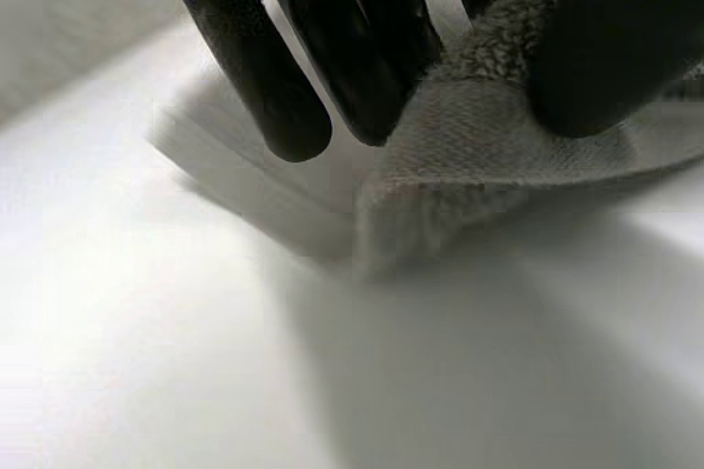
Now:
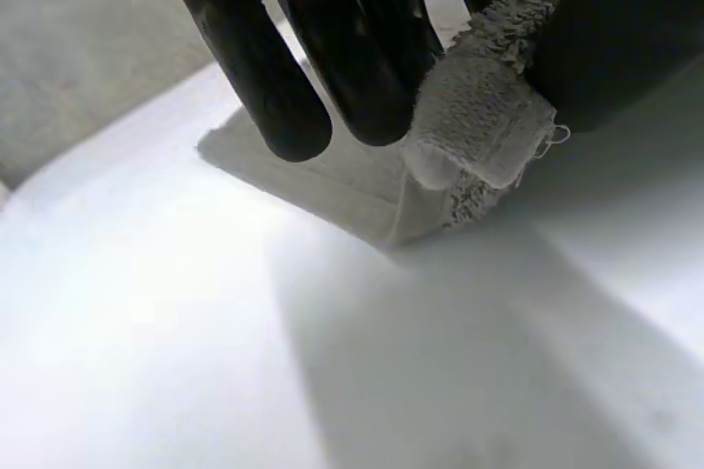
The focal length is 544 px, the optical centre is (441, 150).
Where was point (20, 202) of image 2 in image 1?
out of view
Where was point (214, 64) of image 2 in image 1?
[18, 120]
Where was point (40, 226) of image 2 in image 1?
out of view
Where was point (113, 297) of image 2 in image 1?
out of view
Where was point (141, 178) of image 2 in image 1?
out of view
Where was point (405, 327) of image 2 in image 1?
out of view
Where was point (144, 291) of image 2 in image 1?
out of view
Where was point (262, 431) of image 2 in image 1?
out of view
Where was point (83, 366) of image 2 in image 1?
out of view
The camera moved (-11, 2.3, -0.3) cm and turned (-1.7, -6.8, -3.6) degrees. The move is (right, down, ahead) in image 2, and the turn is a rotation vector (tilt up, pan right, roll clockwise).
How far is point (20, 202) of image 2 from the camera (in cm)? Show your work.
Match in image 1: out of view, so can't triangulate
Depth by eye ≈ 50.5 cm
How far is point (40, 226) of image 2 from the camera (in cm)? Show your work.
Match in image 1: out of view, so can't triangulate
Depth by eye ≈ 41.9 cm
